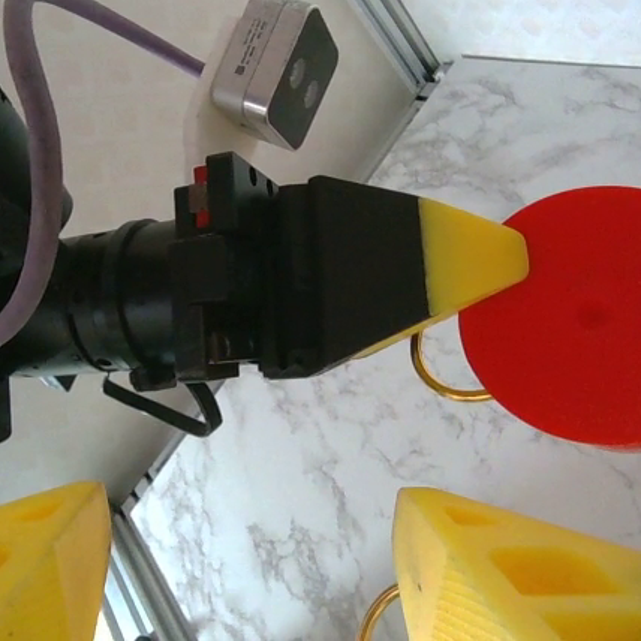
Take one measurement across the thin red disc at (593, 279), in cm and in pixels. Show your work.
Actual span ≈ 7.3 cm
Edges: (593, 187), (593, 442)
Apparent span = 442 - 187 = 255 px
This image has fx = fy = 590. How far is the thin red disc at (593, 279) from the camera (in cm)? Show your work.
Distance from the camera = focal length * actual span / apparent span = 590 * 7.3 / 255 = 16.9 cm
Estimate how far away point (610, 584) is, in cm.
6.3
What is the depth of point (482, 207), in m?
0.604
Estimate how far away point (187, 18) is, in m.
0.627
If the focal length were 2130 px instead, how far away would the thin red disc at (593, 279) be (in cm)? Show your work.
Distance from the camera = focal length * actual span / apparent span = 2130 * 7.3 / 255 = 61.0 cm
